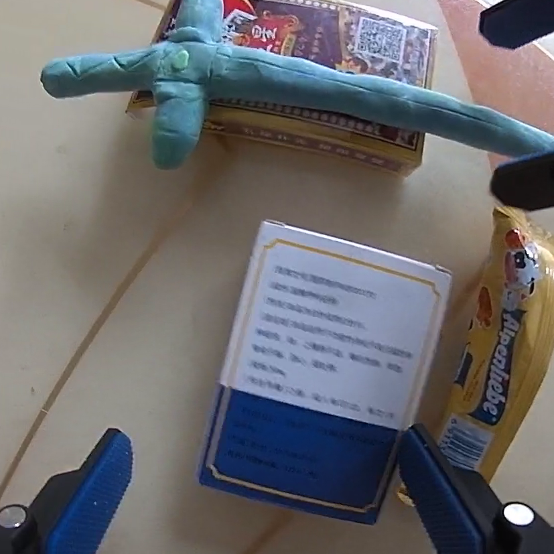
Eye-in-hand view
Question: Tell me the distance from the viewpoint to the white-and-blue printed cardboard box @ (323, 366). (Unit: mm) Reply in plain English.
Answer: Seen from the camera, the white-and-blue printed cardboard box @ (323, 366) lies at a depth of 120 mm.

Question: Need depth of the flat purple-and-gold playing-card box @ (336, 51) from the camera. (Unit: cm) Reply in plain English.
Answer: The estimated depth of the flat purple-and-gold playing-card box @ (336, 51) from the camera is 11.4 cm.

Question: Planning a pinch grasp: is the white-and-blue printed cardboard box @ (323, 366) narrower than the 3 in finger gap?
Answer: yep

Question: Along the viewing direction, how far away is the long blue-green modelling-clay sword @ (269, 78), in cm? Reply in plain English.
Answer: Seen from the camera, the long blue-green modelling-clay sword @ (269, 78) lies at a depth of 10.5 cm.

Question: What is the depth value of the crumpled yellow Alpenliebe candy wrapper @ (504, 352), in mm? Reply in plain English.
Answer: Measured from the camera, the crumpled yellow Alpenliebe candy wrapper @ (504, 352) is 110 mm away.

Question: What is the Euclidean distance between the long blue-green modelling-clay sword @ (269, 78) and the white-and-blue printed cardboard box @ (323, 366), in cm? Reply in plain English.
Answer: The distance separating the long blue-green modelling-clay sword @ (269, 78) and the white-and-blue printed cardboard box @ (323, 366) is roughly 8.7 cm.

